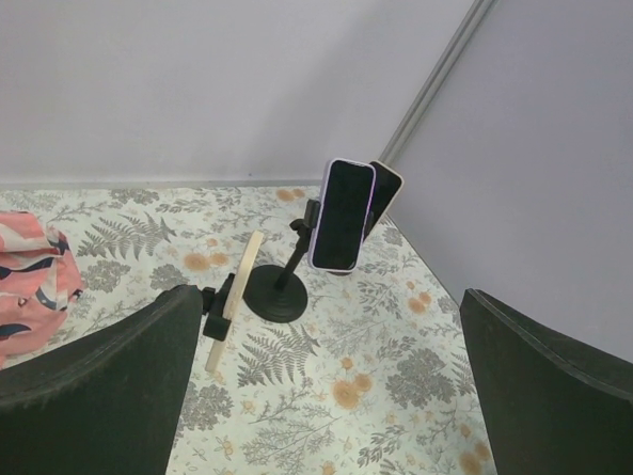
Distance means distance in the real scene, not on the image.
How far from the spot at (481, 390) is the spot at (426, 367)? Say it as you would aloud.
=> Seventy-one centimetres
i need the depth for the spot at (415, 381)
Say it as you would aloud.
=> Seventy-six centimetres
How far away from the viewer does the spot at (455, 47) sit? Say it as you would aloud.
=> Ninety-seven centimetres
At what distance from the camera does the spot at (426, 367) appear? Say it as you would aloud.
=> Seventy-nine centimetres
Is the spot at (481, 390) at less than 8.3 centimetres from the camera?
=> No
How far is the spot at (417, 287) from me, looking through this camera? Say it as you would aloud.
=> Ninety-four centimetres
